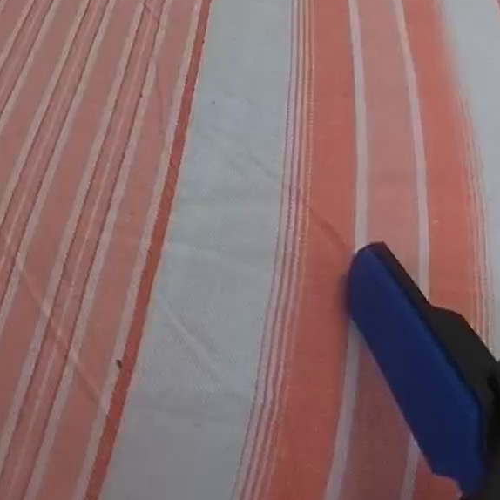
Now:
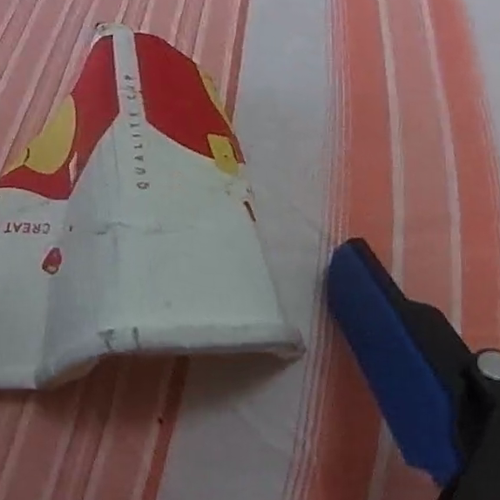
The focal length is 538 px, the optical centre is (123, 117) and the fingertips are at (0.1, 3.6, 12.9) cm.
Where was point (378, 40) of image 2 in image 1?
[344, 9]
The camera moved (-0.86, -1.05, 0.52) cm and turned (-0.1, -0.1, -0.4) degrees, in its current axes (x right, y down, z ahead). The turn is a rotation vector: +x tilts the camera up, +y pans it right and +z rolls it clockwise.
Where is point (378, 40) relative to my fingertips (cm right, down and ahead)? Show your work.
In image 1: (344, 9)
Lens distortion: too large to triangulate
Depth: about 15.5 cm
Right of the camera: about 8.1 cm
Down from the camera: about -2.4 cm
Offset = (right, down, depth) - fingertips = (8.1, -2.4, 15.5) - (0.1, 3.6, 12.9) = (8.0, -6.0, 2.6) cm
Is that point where the fingertips would close? no
